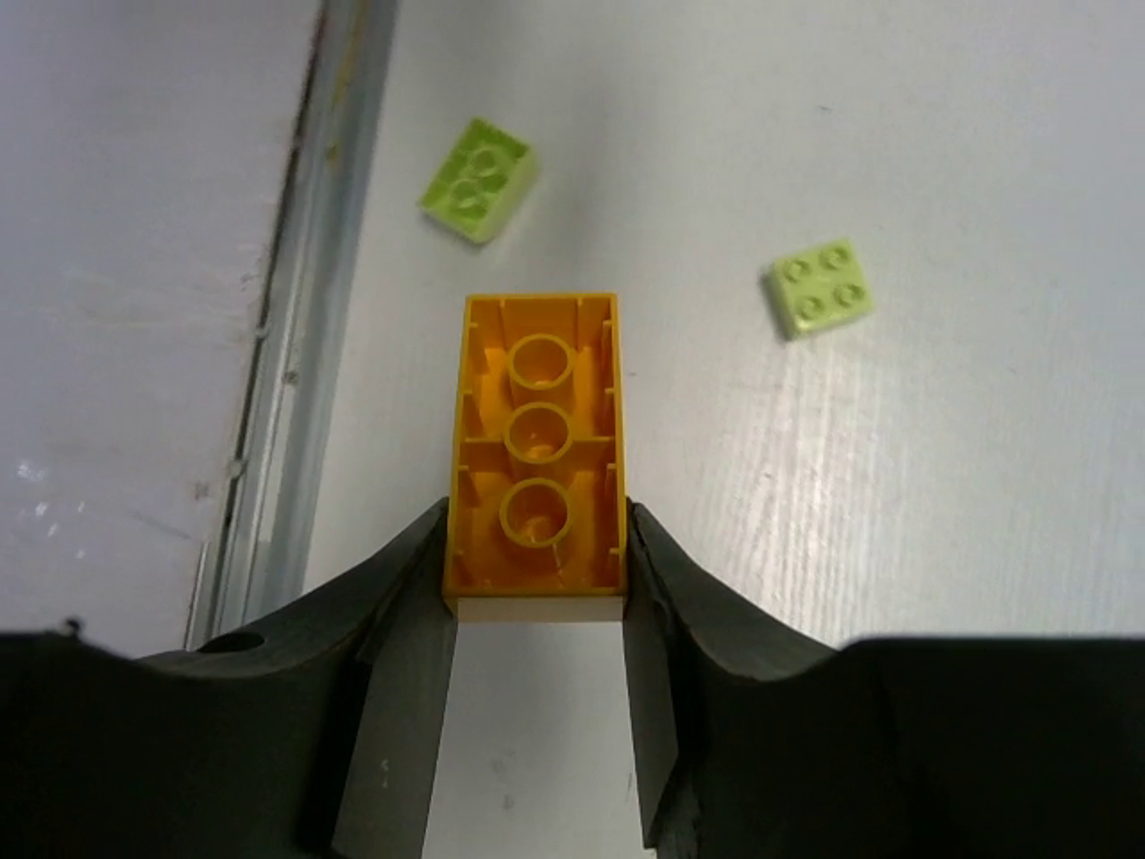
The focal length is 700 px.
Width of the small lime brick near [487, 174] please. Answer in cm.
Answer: 3.6 centimetres.
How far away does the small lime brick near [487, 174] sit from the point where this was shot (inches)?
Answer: 11.8 inches.
